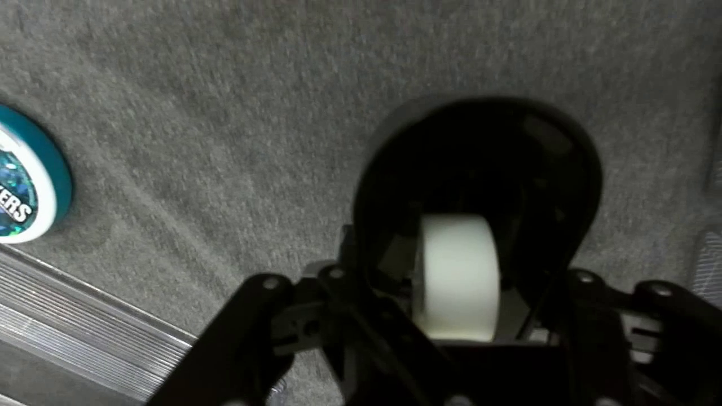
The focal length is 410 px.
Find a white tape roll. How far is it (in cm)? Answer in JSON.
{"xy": [454, 310], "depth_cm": 13.1}
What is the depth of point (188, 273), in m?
0.251
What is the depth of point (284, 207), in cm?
22.5
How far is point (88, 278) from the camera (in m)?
0.261
